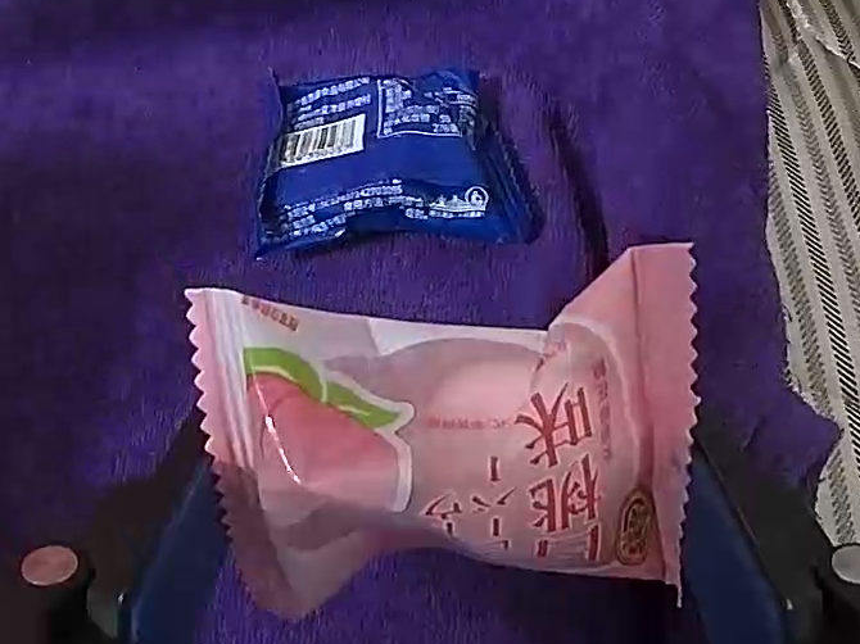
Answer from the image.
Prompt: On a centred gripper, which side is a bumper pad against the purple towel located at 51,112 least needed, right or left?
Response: right

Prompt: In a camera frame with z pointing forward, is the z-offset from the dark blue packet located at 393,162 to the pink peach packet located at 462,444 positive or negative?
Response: negative

